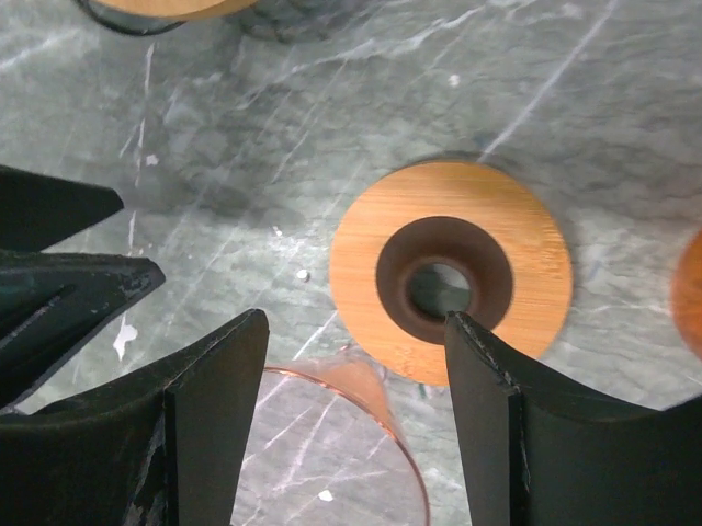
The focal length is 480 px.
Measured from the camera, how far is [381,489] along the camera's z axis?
0.309 meters

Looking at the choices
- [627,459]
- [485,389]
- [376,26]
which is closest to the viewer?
[627,459]

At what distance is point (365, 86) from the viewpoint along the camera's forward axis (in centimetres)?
22.9

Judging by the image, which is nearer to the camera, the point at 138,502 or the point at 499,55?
the point at 138,502

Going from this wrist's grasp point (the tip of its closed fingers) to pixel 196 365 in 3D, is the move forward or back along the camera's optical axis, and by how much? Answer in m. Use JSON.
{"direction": "back", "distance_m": 0.052}

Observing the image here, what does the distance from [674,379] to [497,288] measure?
101 millimetres

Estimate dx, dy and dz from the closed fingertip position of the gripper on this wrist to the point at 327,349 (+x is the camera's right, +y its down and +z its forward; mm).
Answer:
(-15, 33, 137)

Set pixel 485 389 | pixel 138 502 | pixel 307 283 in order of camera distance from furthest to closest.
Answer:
pixel 307 283 > pixel 485 389 > pixel 138 502

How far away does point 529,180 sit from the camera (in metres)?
0.218

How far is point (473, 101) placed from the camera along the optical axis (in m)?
0.216

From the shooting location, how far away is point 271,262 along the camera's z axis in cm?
27.9

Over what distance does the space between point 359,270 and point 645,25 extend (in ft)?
0.541

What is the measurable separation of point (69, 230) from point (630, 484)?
28.0 centimetres

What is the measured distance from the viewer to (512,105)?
21.1cm

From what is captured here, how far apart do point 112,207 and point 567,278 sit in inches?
9.38

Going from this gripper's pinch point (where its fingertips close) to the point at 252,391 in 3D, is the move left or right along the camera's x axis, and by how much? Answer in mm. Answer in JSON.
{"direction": "left", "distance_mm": 29}

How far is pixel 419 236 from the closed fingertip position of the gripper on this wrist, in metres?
0.091

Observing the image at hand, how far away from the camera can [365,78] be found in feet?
0.747

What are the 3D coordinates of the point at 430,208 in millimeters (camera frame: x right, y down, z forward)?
(38, -26, 226)

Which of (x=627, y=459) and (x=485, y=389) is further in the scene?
(x=485, y=389)

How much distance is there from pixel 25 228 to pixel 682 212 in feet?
1.032

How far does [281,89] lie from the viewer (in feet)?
0.799

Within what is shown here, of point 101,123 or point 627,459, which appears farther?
point 101,123

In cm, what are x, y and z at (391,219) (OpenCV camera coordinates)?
(2.0, -2.1, 23.4)

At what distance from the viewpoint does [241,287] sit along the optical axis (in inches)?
11.49

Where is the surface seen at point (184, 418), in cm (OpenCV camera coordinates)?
(-3.0, 2.8, 8.7)
